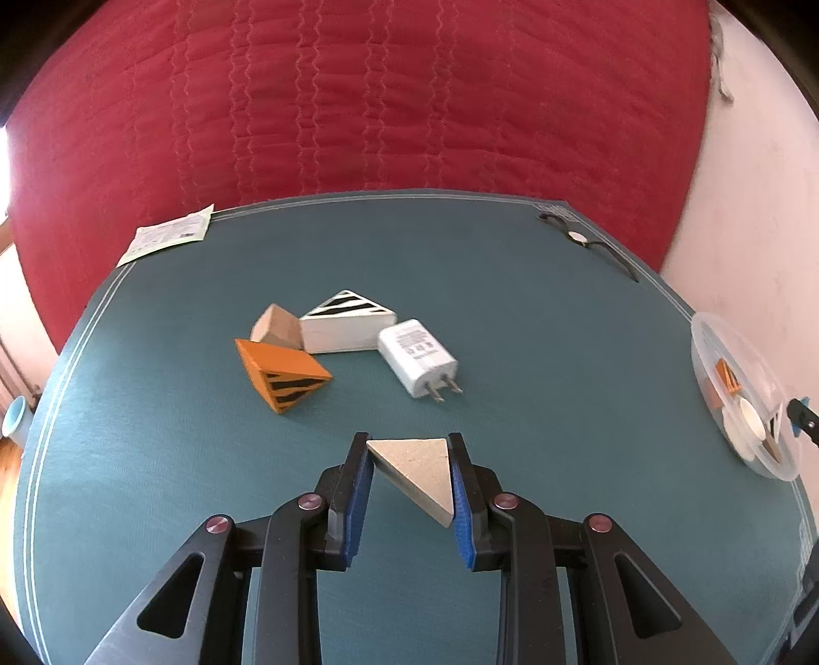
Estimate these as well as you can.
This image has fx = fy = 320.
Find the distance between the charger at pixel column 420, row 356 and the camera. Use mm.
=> about 180 mm
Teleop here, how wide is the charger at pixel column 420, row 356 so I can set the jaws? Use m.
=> about 0.033 m
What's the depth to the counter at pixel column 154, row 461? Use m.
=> about 0.135 m
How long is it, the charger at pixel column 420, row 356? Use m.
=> about 0.048 m
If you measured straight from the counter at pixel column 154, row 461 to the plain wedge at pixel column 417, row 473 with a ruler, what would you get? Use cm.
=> about 16.2 cm
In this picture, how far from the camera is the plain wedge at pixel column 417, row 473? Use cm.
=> about 9.8 cm
